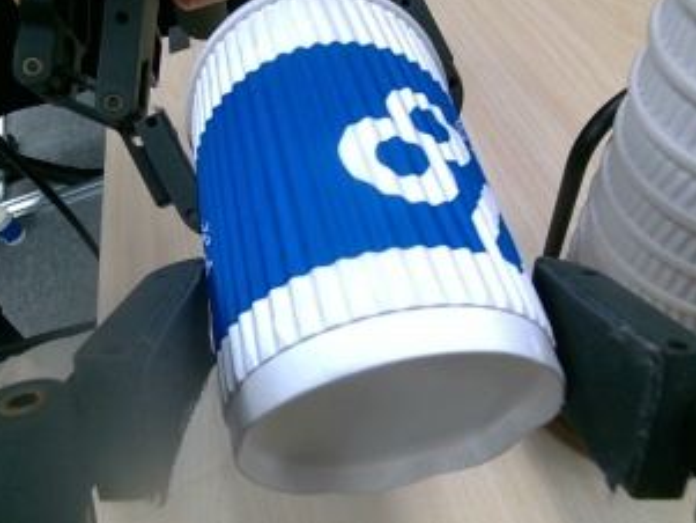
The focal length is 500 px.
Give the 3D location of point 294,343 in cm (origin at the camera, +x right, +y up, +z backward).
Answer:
(-0.7, -1.1, -6.7)

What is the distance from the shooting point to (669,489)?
0.07 meters

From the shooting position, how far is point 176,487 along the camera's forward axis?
0.24m

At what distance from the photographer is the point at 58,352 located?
379 millimetres

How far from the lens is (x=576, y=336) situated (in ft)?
0.28

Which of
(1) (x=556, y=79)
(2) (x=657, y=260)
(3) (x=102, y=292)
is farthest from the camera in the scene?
(1) (x=556, y=79)

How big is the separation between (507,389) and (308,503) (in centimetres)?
17.8

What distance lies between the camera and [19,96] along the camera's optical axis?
126.4cm

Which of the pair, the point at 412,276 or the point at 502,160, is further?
the point at 502,160

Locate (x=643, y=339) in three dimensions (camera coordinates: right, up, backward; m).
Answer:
(0.041, -0.011, -0.071)

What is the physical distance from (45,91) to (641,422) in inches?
6.14

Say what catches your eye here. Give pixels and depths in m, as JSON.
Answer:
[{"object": "cup", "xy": [345, 216], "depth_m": 0.074}]

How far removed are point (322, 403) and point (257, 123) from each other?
4.9 centimetres

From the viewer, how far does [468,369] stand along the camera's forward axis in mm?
70

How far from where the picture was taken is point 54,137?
1487 mm

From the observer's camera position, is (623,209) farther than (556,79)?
No

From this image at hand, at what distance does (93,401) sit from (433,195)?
0.187ft

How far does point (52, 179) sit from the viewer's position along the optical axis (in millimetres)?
1298
